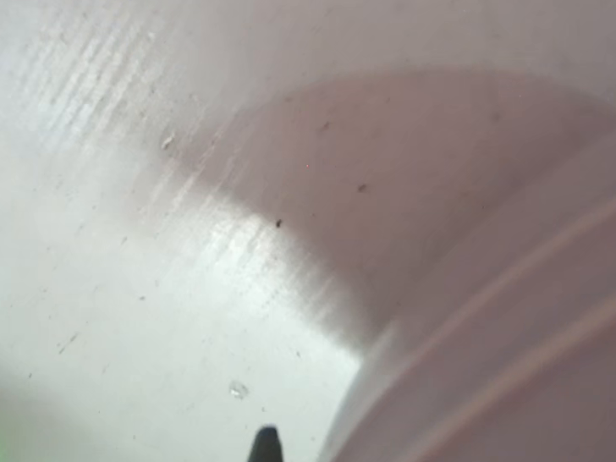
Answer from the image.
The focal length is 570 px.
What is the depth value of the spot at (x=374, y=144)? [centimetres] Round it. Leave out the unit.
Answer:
12
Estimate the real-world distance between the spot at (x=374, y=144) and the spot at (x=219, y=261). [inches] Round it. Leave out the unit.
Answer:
2
